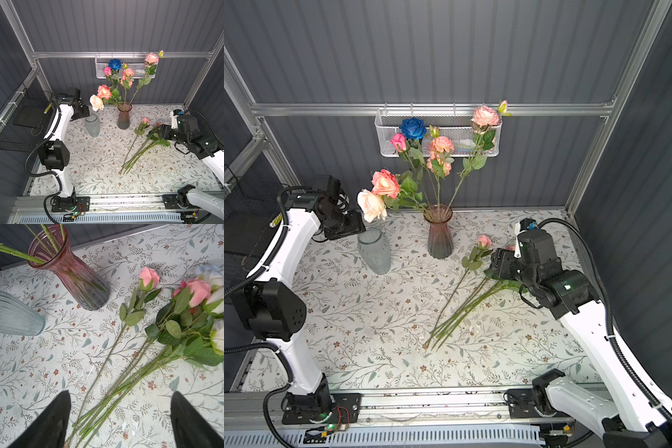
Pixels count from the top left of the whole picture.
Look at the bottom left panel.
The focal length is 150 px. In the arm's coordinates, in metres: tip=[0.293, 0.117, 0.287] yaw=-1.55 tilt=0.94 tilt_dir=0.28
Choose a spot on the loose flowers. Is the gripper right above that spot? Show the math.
Loose flowers: pixel (174, 328)
Spot straight below the gripper: (158, 390)
Offset right in the image ≈ 0.051 m
Offset up in the image ≈ 0.118 m
Image right, in the arm's axes = (cos(yaw), sin(yaw)) = (cos(-1.55), sin(-1.55)) = (0.021, -1.000)
Image up, in the arm's axes = (-sin(yaw), cos(yaw)) = (1.000, 0.021)
Move = offset right × image right + offset up × image up = 0.051 × (0.021, -1.000) + 0.118 × (1.000, 0.021) = (0.119, -0.049) m
New position = tip + move = (0.293, 0.117) + (0.119, -0.049) = (0.412, 0.068) m
Distance to move = √(0.119² + (-0.049)²) = 0.129 m
Lined up (within 0.02 m)? 0.129 ≥ 0.02, so no
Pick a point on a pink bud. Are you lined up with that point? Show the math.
Pink bud: pixel (149, 277)
Spot straight below the gripper: (158, 390)
Offset right in the image ≈ 0.008 m, after correcting for the viewing angle (in raw pixels, the point is left of the landing spot)
Offset up in the image ≈ 0.257 m
Image right, in the arm's axes = (cos(yaw), sin(yaw)) = (cos(-1.55), sin(-1.55)) = (0.021, -1.000)
Image up, in the arm's axes = (-sin(yaw), cos(yaw)) = (1.000, 0.021)
Move = offset right × image right + offset up × image up = 0.008 × (0.021, -1.000) + 0.257 × (1.000, 0.021) = (0.257, -0.003) m
New position = tip + move = (0.293, 0.117) + (0.257, -0.003) = (0.550, 0.114) m
Distance to move = √(0.257² + (-0.003)²) = 0.257 m
Lined up (within 0.02 m)? 0.257 ≥ 0.02, so no
